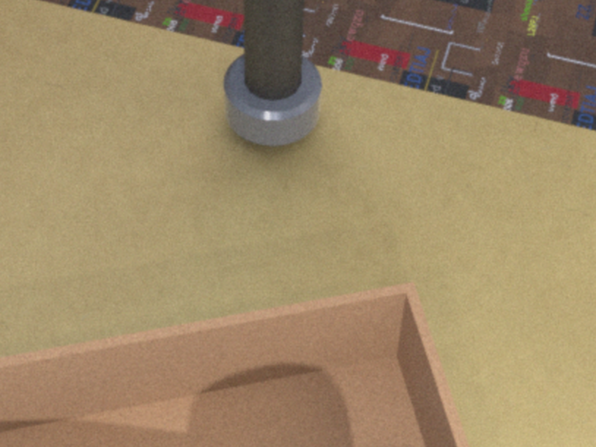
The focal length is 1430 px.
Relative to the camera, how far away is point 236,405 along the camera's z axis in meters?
0.88

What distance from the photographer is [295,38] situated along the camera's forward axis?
0.95 metres

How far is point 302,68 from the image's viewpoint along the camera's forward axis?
1.00 metres

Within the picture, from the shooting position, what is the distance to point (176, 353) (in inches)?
33.06

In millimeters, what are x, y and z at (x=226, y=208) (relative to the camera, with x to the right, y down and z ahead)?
(-49, -10, 973)

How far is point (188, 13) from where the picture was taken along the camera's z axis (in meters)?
2.05

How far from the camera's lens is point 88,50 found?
1057 mm

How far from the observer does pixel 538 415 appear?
0.88 metres

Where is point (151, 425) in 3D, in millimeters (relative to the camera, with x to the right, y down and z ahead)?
(-89, 123, 869)

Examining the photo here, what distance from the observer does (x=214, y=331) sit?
0.83 meters

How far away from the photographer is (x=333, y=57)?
2004mm
